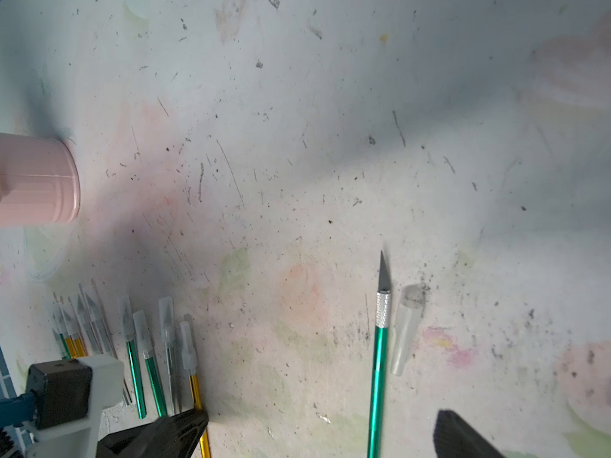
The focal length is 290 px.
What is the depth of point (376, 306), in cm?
17.6
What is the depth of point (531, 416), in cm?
14.7
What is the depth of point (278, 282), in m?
0.215
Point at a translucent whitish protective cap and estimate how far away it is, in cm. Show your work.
Position in the image: (411, 305)
Edges: (394, 374), (416, 284)
Apparent size = √((416 - 394)² + (374 - 284)²) = 93 px
True size ≈ 5.3 cm
Distance from the camera = focal length × true size / apparent size = 290 × 5.3 / 93 = 16.5 cm
